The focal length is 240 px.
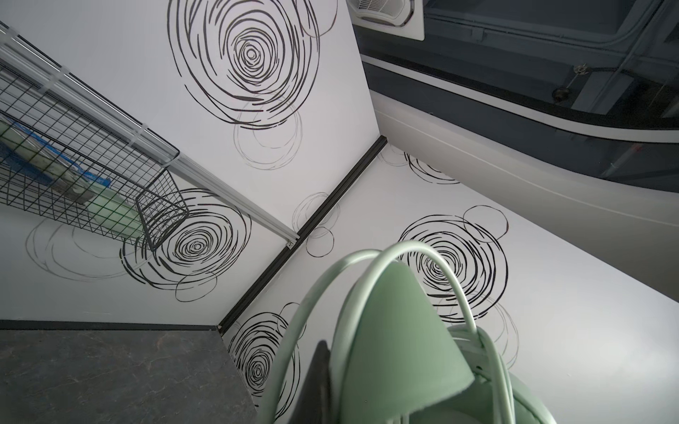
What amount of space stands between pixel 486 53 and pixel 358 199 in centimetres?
195.5

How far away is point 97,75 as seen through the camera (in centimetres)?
37.9

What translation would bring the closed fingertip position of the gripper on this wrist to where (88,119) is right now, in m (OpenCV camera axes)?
(-0.398, -0.196, 0.285)

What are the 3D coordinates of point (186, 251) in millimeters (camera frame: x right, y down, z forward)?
(-420, 94, 663)

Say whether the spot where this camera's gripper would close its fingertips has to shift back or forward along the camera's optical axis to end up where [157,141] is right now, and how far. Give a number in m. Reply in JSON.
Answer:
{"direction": "forward", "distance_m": 0.352}

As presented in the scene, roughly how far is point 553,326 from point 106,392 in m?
1.008

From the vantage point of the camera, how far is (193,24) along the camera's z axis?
42.3 centimetres

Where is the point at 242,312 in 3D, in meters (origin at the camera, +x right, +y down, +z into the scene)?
(-0.367, 0.349, 0.915)

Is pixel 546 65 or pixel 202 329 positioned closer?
pixel 202 329

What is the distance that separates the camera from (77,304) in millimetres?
534

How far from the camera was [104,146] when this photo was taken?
0.410 m

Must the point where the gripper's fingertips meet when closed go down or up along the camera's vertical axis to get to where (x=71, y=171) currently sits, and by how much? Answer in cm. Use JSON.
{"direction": "up", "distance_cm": 10.2}

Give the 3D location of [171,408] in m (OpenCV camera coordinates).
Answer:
(-0.376, 0.409, 0.537)

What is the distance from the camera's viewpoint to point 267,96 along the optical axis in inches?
22.71

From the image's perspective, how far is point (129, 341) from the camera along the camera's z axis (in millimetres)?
583

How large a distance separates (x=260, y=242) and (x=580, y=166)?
2.467 m

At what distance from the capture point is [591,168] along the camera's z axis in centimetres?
182.3

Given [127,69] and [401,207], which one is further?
[401,207]

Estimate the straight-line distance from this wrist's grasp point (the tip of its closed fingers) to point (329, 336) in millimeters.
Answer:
749

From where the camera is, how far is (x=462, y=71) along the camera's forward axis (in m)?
2.087

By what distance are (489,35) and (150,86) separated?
7.748ft

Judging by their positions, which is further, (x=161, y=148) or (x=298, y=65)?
(x=298, y=65)

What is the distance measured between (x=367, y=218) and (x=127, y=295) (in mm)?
730

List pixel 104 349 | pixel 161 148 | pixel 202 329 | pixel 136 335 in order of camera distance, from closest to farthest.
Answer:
pixel 161 148 < pixel 104 349 < pixel 136 335 < pixel 202 329

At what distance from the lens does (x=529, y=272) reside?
0.648 m

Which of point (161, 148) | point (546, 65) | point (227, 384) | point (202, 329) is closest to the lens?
point (161, 148)

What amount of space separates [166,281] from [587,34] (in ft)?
8.347
